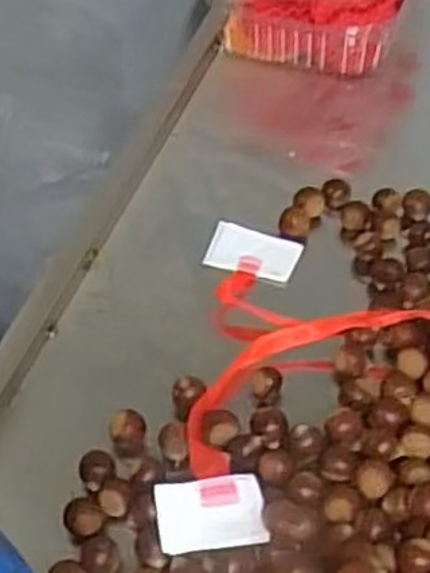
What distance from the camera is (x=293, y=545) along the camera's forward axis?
1.529 ft

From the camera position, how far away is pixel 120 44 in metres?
1.124

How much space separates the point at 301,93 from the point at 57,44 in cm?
44.7

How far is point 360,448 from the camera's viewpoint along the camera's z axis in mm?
525

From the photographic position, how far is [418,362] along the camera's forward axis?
0.555m

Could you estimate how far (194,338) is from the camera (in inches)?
23.84

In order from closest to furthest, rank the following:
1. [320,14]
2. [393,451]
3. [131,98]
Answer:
1. [393,451]
2. [320,14]
3. [131,98]

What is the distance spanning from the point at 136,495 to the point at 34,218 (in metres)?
0.663

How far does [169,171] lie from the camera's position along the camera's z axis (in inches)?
26.82

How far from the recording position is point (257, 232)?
0.654 meters

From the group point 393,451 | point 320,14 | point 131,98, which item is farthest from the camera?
point 131,98

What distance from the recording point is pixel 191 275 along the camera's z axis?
2.095ft

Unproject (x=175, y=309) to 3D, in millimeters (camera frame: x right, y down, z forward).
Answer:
(-28, 17, 622)

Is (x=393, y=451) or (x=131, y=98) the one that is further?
(x=131, y=98)

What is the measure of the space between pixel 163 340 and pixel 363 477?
0.175 metres

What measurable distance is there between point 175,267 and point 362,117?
25.7 cm

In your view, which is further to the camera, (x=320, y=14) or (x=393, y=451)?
(x=320, y=14)

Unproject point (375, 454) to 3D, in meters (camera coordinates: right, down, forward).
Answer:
(0.095, 0.100, 0.515)

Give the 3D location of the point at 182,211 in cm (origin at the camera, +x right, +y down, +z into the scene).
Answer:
(-2.5, -5.5, 66.2)

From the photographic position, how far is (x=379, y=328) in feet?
1.892

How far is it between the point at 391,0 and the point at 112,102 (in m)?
0.535

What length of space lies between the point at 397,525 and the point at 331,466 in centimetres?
5.1
